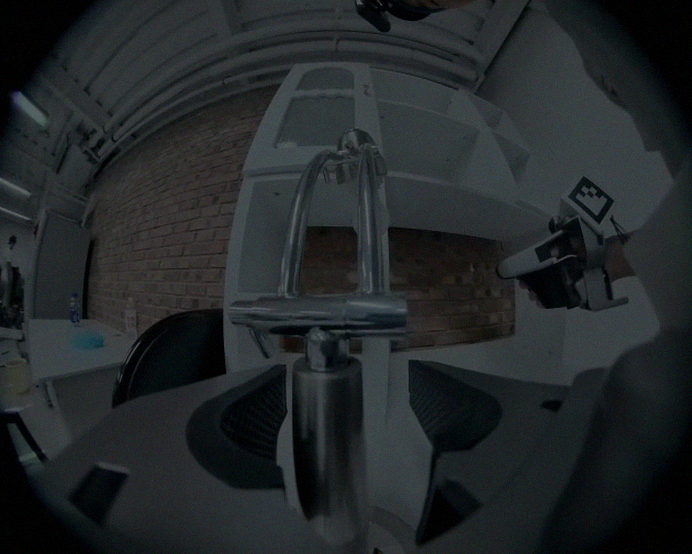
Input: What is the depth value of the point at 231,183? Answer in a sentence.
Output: Relative to the camera, the point at 231,183 sits at a depth of 61.4 centimetres.
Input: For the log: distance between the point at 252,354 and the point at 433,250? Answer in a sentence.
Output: From the point at 252,354 to the point at 433,250 it is 67.8 centimetres.
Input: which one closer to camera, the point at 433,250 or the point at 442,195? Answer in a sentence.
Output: For the point at 433,250 versus the point at 442,195, closer to the camera is the point at 442,195.
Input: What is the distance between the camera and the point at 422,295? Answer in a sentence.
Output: By my estimate, the point at 422,295 is 58.6 centimetres from the camera.
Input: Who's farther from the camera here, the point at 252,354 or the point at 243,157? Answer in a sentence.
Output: Of the two, the point at 252,354 and the point at 243,157, the farther is the point at 243,157.
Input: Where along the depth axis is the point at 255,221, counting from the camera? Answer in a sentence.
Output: Looking through the camera, the point at 255,221 is about 31.3 centimetres away.
